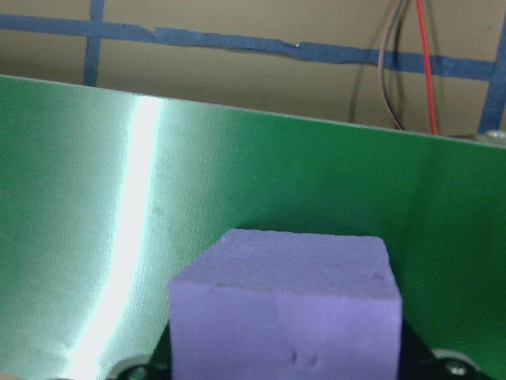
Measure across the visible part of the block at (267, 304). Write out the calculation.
True size ~ 6.1 cm
Edge pixels: (168, 304), (402, 304)
Size in the image = 402 - 168 = 234 px
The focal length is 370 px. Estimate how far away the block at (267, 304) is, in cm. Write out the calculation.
Depth = focal length * true size / size in the image = 370 * 6.1 / 234 = 9.6 cm
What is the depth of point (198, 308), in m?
0.10
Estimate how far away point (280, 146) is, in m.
0.14
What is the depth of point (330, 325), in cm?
9.5
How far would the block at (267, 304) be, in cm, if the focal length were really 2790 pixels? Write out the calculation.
Depth = focal length * true size / size in the image = 2790 * 6.1 / 234 = 72.7 cm
